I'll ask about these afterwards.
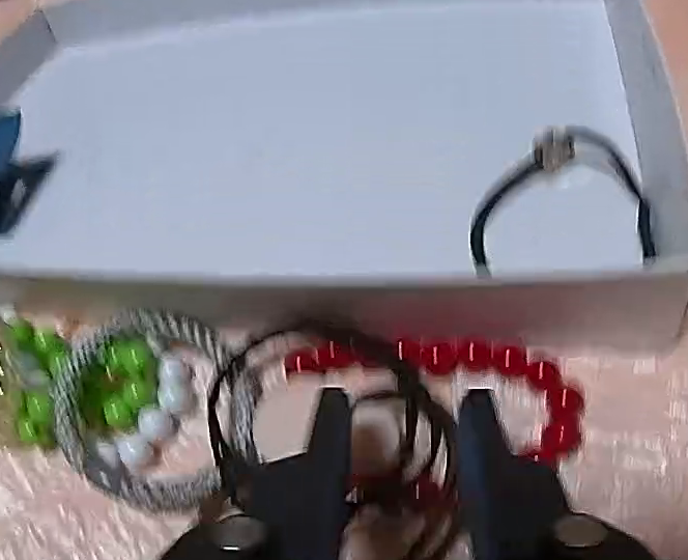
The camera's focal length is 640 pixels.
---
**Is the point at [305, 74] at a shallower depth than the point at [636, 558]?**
nope

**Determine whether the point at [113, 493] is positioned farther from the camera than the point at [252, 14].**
nope

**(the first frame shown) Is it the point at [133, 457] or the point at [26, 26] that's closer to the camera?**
That's the point at [133, 457].

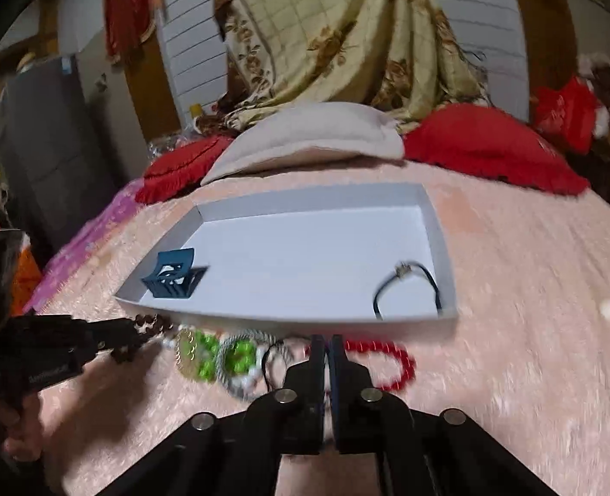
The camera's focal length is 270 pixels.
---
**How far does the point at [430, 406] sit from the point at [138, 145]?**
About 75.4 in, straight-line.

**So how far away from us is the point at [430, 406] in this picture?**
The camera is 4.9 in from the point at [430, 406].

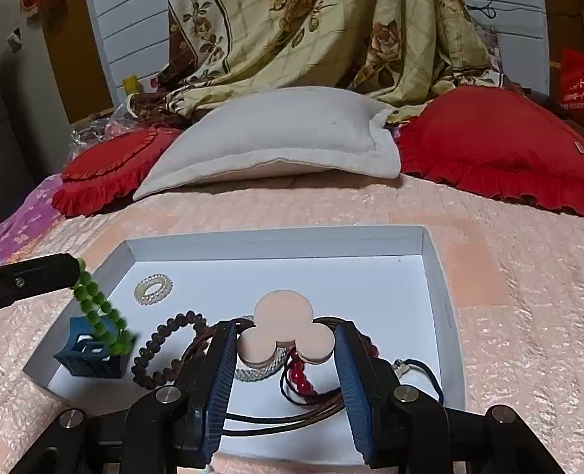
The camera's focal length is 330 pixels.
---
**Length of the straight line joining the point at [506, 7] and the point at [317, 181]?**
Estimated: 40.1 in.

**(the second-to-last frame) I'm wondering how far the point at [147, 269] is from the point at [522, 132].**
Somewhere around 25.4 in.

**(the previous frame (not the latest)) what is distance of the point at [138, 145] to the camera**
Its depth is about 55.6 in.

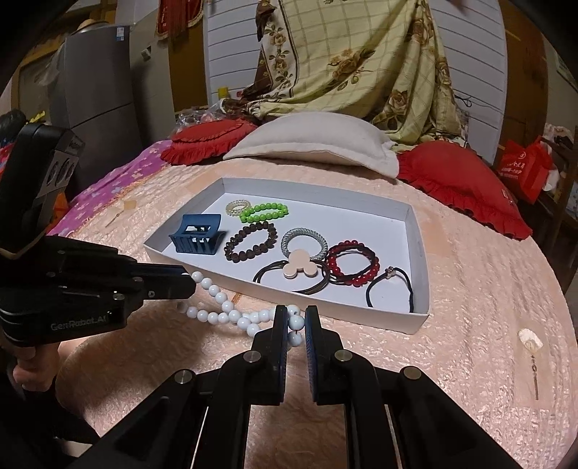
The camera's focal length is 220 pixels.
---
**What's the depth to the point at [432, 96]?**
It's 24.5 in away.

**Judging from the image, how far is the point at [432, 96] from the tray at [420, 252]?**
I get 35.9 in.

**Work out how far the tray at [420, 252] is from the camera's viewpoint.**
About 9.2 in from the camera.

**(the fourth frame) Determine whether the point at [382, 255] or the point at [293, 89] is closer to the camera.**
That's the point at [382, 255].

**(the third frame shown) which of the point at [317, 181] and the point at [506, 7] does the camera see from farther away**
It would be the point at [506, 7].

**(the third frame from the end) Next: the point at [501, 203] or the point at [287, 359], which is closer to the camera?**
The point at [287, 359] is closer to the camera.

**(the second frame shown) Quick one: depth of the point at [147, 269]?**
Its depth is about 11.8 in.

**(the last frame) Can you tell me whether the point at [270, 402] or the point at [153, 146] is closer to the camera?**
Closer: the point at [270, 402]

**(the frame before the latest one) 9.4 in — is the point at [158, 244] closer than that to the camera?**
nope

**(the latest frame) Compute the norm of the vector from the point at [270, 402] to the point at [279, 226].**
My estimate is 10.4 in.

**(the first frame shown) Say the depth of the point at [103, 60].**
It's about 13.0 in away.

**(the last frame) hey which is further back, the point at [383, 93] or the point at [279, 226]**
The point at [383, 93] is more distant.

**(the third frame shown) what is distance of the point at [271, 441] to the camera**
6.9 in from the camera.

